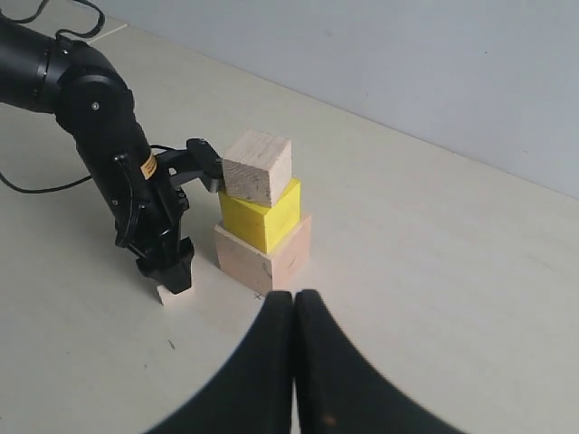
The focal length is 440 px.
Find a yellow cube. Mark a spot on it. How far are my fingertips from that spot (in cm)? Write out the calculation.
Where the fingertips would meet: pixel (293, 325), depth ≈ 12.0 cm
Yellow cube: pixel (262, 226), depth ≈ 43.4 cm
Forward = object depth - fingertip depth = 43.4 - 12.0 = 31.4 cm
Right of the fingertips ≈ -2.6 cm
Down from the fingertips ≈ -0.8 cm
Distance = sqrt(forward^2 + right^2 + down^2) = sqrt(31.4^2 + (-2.6)^2 + (-0.8)^2) = 31.5 cm
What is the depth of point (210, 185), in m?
0.442
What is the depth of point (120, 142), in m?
0.374
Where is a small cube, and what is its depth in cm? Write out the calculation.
Location: (258, 162)
Opposite edges: (222, 158), (291, 175)
Size in the image = sqrt((291 - 222)^2 + (175 - 158)^2) = 71 px
Actual size ≈ 7.0 cm
Depth = focal length * actual size / size in the image = 440 * 7.0 / 71 = 43.4 cm
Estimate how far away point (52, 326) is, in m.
0.495
